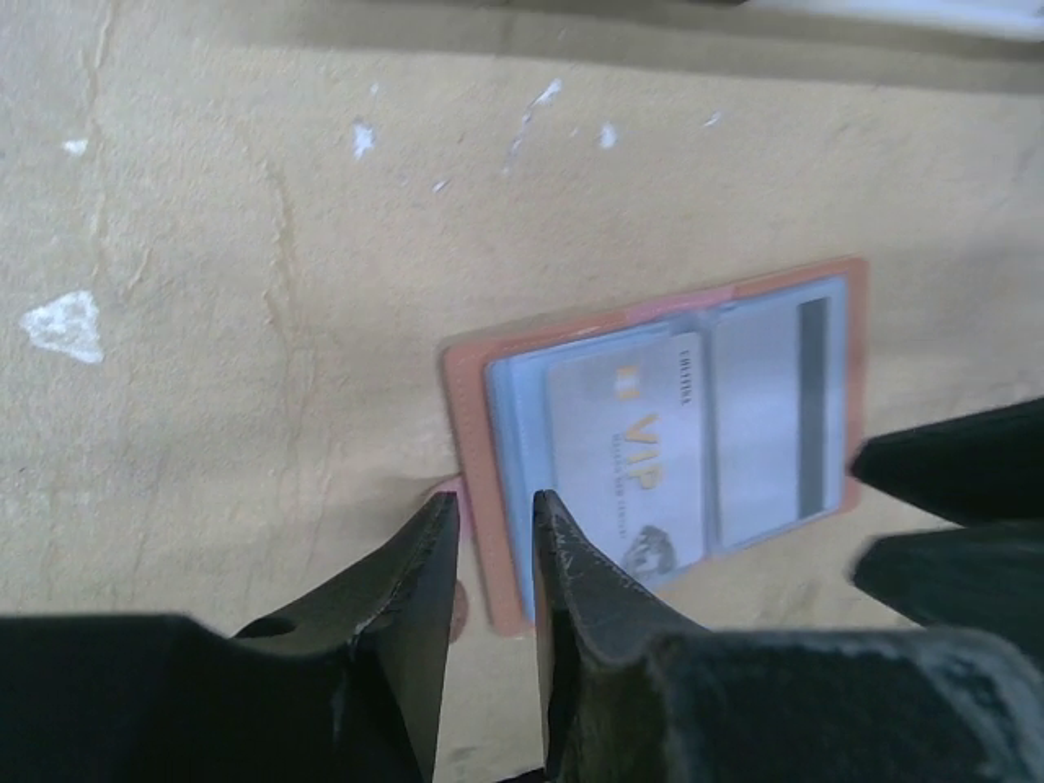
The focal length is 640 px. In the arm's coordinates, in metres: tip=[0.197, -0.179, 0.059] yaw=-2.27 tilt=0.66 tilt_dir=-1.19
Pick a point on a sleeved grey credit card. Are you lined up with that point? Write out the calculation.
Sleeved grey credit card: at (628, 411)
Spot straight below the gripper: (443, 439)
Error right in the image ≈ 0.063 m
Error up in the image ≈ 0.004 m
Image right, in the arm's axes = (cos(yaw), sin(yaw)) = (cos(-2.27), sin(-2.27)) = (-0.644, -0.765)
Image up, in the arm's axes = (-sin(yaw), cos(yaw)) = (0.765, -0.644)
Move = error right × image right + error up × image up = 0.063 × (-0.644, -0.765) + 0.004 × (0.765, -0.644) = (-0.038, -0.051) m
New position = tip + move = (0.197, -0.179) + (-0.038, -0.051) = (0.159, -0.230) m
Length of the move = √((-0.038)² + (-0.051)²) = 0.064 m
Lined up (within 0.02 m)? 0.064 ≥ 0.02, so no
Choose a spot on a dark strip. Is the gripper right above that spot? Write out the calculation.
Dark strip: at (813, 314)
Spot straight below the gripper: (443, 439)
Error right in the image ≈ 0.139 m
Error up in the image ≈ 0.034 m
Image right, in the arm's axes = (cos(yaw), sin(yaw)) = (cos(-2.27), sin(-2.27)) = (-0.644, -0.765)
Image up, in the arm's axes = (-sin(yaw), cos(yaw)) = (0.765, -0.644)
Move = error right × image right + error up × image up = 0.139 × (-0.644, -0.765) + 0.034 × (0.765, -0.644) = (-0.064, -0.128) m
New position = tip + move = (0.197, -0.179) + (-0.064, -0.128) = (0.133, -0.307) m
Length of the move = √((-0.064)² + (-0.128)²) = 0.143 m
Lined up (within 0.02 m)? 0.143 ≥ 0.02, so no
